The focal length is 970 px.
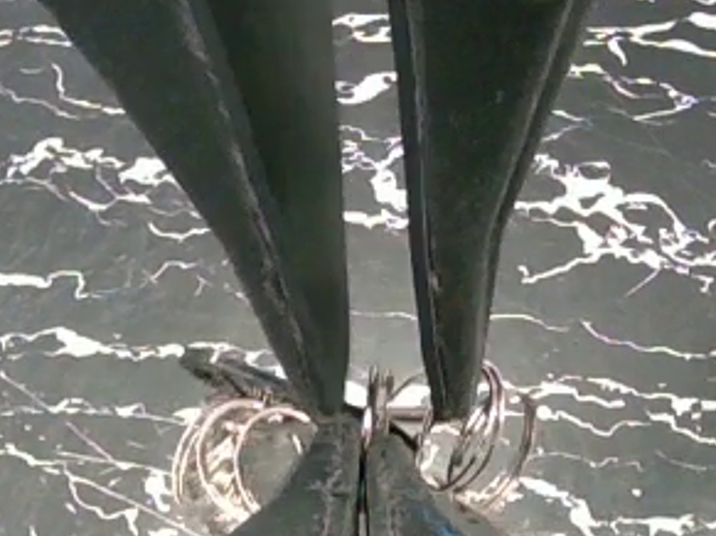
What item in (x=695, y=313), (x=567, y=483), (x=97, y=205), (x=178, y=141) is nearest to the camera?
(x=178, y=141)

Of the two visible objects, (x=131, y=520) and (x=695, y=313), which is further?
(x=695, y=313)

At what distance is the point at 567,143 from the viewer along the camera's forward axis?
22.94 inches

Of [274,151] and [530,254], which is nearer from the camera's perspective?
[274,151]

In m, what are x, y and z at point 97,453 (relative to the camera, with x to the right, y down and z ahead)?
(-0.134, 0.096, 0.494)

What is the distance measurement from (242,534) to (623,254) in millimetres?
467

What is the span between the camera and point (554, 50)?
96mm

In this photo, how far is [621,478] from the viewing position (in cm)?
46.3

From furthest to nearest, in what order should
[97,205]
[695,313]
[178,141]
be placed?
[97,205], [695,313], [178,141]

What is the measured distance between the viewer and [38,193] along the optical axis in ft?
1.951

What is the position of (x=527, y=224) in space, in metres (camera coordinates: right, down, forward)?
(0.097, -0.024, 0.553)

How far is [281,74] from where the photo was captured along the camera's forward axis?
4.70 inches

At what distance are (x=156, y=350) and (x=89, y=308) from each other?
0.051 metres

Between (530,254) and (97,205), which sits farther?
(97,205)

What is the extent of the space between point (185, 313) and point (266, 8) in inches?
17.08

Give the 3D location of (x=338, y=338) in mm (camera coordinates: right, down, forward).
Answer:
(-3, 10, 140)

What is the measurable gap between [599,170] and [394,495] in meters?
0.486

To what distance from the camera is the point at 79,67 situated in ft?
2.142

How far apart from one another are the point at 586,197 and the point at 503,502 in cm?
19.3

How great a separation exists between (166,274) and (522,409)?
215 mm

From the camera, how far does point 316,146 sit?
0.132 metres

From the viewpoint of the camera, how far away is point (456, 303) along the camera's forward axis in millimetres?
126

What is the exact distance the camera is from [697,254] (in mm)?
532
